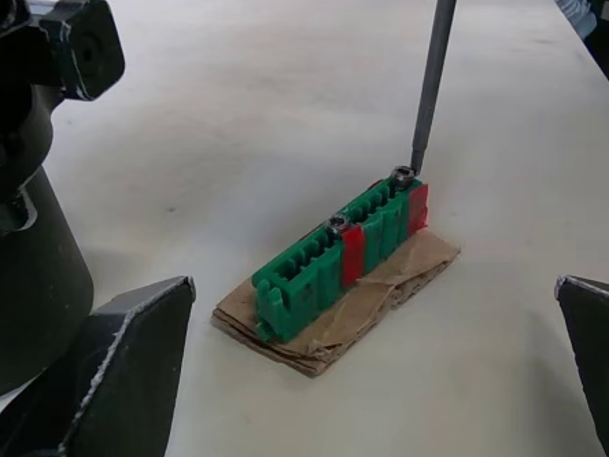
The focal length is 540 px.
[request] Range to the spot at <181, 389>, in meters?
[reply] approx. 0.103 m
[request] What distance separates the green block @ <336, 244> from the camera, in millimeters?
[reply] approx. 109 mm
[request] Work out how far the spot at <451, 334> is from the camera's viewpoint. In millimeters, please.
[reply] approx. 110 mm
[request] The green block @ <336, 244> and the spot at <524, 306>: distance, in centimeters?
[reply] approx. 4.3 cm
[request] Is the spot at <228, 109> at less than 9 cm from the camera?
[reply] no
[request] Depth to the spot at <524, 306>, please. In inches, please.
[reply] approx. 4.5 in
